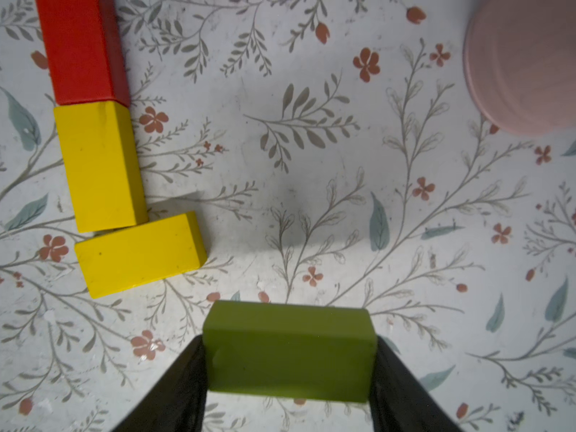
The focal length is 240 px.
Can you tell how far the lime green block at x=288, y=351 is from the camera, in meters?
The lime green block at x=288, y=351 lies at roughly 0.079 m from the camera.
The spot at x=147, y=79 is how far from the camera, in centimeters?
From the viewpoint of this photo, the spot at x=147, y=79 is 13.4 cm away.
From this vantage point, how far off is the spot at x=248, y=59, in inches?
The range from the camera to the spot at x=248, y=59 is 5.4 in.
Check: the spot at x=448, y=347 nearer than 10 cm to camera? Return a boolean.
false
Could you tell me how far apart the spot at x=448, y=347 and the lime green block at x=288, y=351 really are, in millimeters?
A string stretched from the spot at x=448, y=347 to the lime green block at x=288, y=351 would measure 148 mm.
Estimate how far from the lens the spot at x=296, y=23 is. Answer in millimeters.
From the viewpoint of this photo, the spot at x=296, y=23 is 138 mm away.
